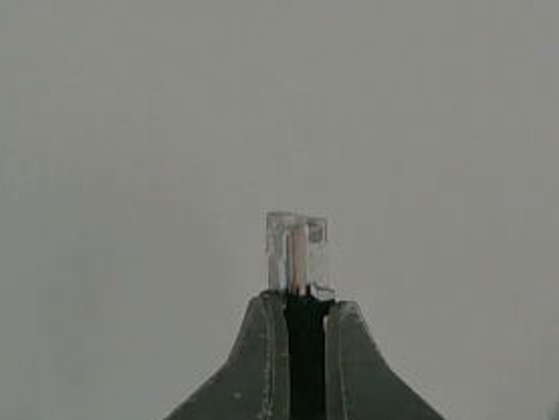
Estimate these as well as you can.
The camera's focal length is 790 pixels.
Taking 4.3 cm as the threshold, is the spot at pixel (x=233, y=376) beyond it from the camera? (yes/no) yes
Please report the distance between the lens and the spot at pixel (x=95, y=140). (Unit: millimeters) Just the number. 295
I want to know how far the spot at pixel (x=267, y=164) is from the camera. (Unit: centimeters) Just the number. 31.9
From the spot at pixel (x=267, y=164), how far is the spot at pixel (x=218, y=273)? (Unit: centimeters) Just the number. 5.2
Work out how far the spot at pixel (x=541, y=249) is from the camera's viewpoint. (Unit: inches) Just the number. 14.9
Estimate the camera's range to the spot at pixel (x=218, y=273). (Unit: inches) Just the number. 13.2
